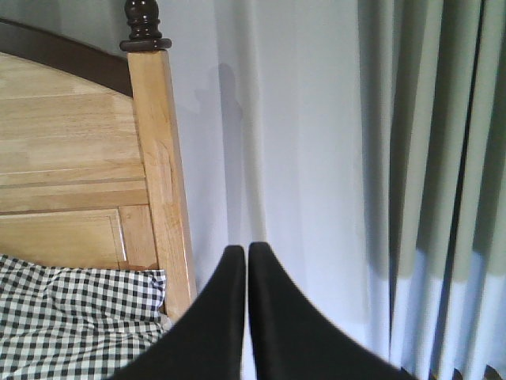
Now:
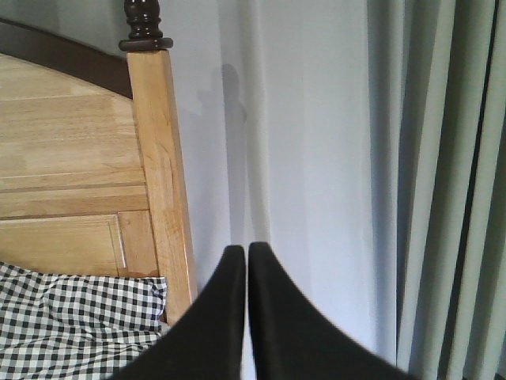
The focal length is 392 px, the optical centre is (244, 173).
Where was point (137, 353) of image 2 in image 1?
[137, 341]
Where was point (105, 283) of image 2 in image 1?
[106, 276]
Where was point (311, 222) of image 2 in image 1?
[305, 217]
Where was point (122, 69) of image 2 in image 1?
[122, 68]
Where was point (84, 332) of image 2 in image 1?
[86, 322]
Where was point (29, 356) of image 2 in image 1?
[34, 345]
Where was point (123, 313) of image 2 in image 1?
[124, 304]
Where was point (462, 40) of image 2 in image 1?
[451, 41]
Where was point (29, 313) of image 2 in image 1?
[33, 304]
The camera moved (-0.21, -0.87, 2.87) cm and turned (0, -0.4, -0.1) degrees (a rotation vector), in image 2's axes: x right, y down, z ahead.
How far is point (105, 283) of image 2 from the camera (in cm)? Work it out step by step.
Match in image 1: (106, 276)
Lens distortion: small
Without the rotation = (106, 276) rotated by (0, 0.4, 0.1) degrees = (109, 276)
Parallax in y = 276 - 283 = -7 px, too small to triangulate
Depth ≈ 78.9 cm
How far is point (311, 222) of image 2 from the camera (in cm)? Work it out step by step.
Match in image 1: (305, 217)
Lens distortion: small
Without the rotation = (305, 217) rotated by (0, 0.4, 0.1) degrees = (308, 217)
Parallax in y = 217 - 222 = -5 px, too small to triangulate
Depth ≈ 87.3 cm
